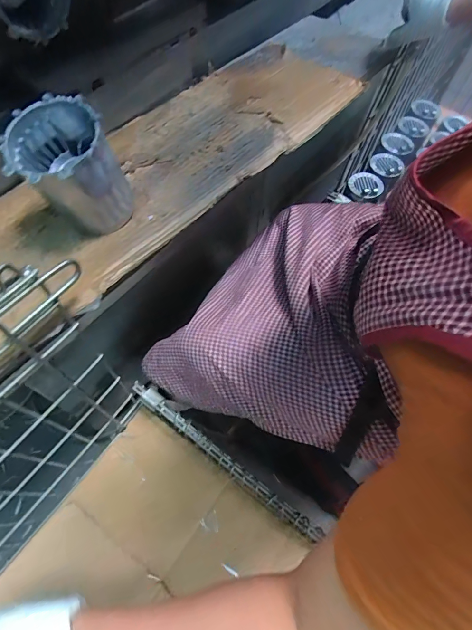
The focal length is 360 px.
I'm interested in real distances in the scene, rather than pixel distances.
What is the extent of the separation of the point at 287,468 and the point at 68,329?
2.782 feet

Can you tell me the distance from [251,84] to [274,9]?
22.8 centimetres

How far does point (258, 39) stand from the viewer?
0.681 m

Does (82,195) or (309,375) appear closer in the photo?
(82,195)

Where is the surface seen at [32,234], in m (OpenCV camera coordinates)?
(-0.243, -0.096, 0.428)

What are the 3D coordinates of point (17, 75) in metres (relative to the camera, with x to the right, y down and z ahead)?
(-0.254, -0.279, 0.417)

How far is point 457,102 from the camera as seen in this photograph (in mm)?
1374

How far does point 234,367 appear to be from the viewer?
542 mm

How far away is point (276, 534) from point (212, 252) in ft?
2.098

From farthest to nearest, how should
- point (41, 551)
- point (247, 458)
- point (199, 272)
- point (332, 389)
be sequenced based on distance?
point (247, 458) > point (199, 272) > point (41, 551) > point (332, 389)

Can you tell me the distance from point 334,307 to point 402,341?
0.844 feet

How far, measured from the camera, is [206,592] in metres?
0.324

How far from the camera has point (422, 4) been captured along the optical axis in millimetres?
538

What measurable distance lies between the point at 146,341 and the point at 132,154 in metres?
0.487

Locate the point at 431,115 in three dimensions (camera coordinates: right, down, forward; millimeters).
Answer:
(540, -549, 987)

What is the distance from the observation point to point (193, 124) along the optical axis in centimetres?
53.3

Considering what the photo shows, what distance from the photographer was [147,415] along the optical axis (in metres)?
0.699

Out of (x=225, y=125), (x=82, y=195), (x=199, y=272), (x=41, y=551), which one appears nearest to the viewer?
(x=82, y=195)

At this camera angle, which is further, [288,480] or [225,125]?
[288,480]

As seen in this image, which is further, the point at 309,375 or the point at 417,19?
the point at 417,19

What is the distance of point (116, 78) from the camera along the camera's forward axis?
0.475 meters

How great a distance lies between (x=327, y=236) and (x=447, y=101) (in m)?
1.210

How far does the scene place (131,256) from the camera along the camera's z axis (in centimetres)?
41.1
